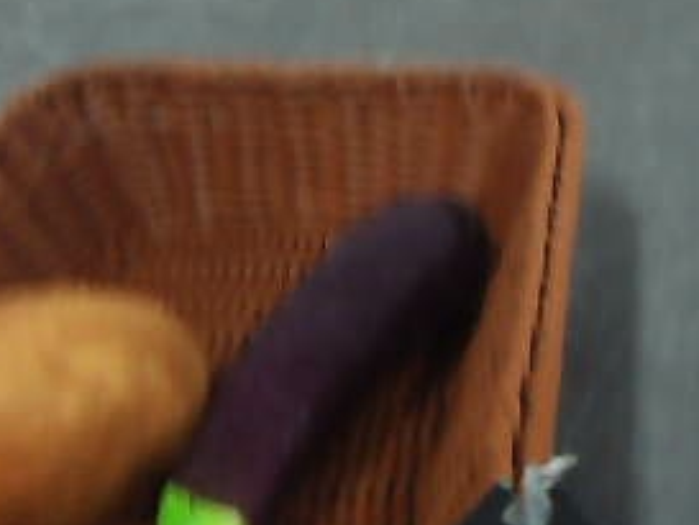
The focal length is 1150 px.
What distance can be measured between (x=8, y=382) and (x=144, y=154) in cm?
17.2

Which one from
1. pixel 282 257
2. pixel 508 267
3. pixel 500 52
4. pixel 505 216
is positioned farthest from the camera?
pixel 500 52

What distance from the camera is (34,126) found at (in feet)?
1.352

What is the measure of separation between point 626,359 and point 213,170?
167mm

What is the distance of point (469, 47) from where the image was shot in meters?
0.592

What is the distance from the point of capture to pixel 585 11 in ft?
2.047

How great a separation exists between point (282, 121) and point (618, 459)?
17.7 cm

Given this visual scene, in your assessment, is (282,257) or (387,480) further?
(282,257)

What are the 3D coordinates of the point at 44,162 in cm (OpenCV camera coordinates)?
(-10.0, -3.3, 40.9)

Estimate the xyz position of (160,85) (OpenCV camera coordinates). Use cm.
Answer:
(-6.6, -6.3, 43.0)

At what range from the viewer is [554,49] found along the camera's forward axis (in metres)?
0.584

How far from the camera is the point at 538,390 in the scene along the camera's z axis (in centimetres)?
25.7

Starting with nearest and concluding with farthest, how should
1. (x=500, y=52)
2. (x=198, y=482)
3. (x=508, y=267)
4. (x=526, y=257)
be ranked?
(x=198, y=482) < (x=526, y=257) < (x=508, y=267) < (x=500, y=52)

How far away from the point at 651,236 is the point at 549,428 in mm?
194

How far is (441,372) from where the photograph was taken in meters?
0.351

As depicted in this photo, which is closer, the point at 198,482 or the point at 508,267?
the point at 198,482

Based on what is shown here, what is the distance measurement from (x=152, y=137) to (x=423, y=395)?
0.153 metres

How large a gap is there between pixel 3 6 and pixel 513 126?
386 millimetres

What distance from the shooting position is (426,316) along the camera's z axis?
34.1 cm

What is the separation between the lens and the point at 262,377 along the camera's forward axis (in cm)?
30.8

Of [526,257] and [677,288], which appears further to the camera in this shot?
[677,288]

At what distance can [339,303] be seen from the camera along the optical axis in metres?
0.330

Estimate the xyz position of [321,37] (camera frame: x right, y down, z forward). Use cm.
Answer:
(-1.4, -11.8, 61.8)
